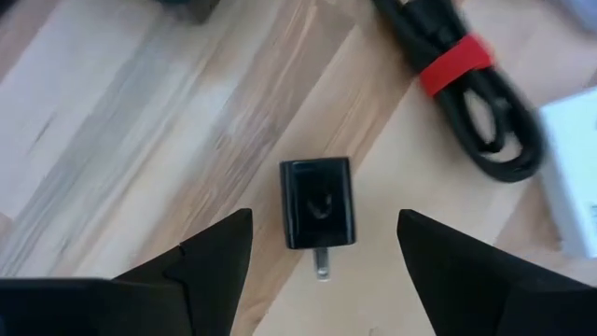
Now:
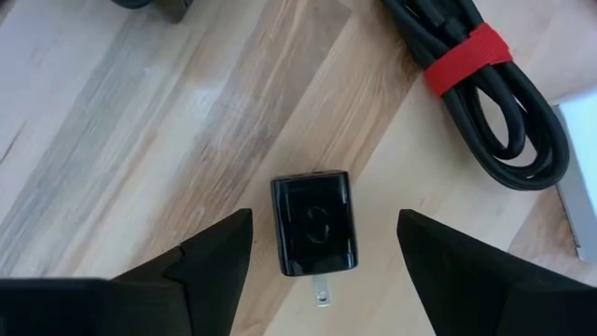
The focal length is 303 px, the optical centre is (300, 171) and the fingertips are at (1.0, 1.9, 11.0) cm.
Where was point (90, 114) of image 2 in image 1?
[117, 103]
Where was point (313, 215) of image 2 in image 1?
[318, 193]
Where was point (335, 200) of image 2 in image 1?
[337, 180]
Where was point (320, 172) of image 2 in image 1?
[325, 157]
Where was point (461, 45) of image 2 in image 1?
[450, 51]
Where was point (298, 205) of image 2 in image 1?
[303, 185]
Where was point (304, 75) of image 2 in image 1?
[311, 75]
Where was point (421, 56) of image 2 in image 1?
[415, 60]
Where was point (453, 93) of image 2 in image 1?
[444, 93]
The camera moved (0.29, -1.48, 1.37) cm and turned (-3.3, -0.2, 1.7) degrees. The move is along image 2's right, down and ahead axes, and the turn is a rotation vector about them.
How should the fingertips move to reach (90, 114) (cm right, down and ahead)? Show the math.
Match in image 1: (117, 103)
Lens distortion: small
Without the rotation = (117, 103) rotated by (3.3, 0.2, -1.7) degrees = (114, 90)
Parallax in x = 114 - 90 = 24 px
Pixels from centre = 114 - 300 = -186 px
Depth = (focal length · move right - pixels from centre · move ahead) / parallax = (303 · 0.29 - (-186) · 1.37) / 24 = (87.87 - (-254.82)) / 24 = 342.69 / 24 = 14.3 cm
Right of the camera ≈ -10.1 cm
Down from the camera ≈ -2.7 cm
From the fingertips = (right, down, depth) - fingertips = (-10.1, -2.7, 14.3) - (1.0, 1.9, 11.0) = (-11.1, -4.6, 3.3) cm
Between the fingers? no
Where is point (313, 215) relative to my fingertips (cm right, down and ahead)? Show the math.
Match in image 1: (318, 193)
Lens distortion: small
Without the rotation = (318, 193) rotated by (3.3, 0.2, -1.7) degrees = (319, 175)
Parallax in y = 175 - 215 = -40 px
Pixels from centre = 175 - 171 = 4 px
Depth = (focal length · move down - pixels from centre · move ahead) / parallax = (303 · (-1.48) - 4 · 1.37) / (-40) = (-448.44 - 5.48) / (-40) = -453.92 / (-40) = 11.3 cm
Right of the camera = (x - centre x) · depth / focal length = (313 - 300) · 11.3 / 303 = 0.5 cm
Down from the camera = (y - centre y) · depth / focal length = (215 - 171) · 11.3 / 303 = 1.6 cm
From the fingertips = (right, down, depth) - fingertips = (0.5, 1.6, 11.3) - (1.0, 1.9, 11.0) = (-0.5, -0.3, 0.3) cm
Between the fingers? yes
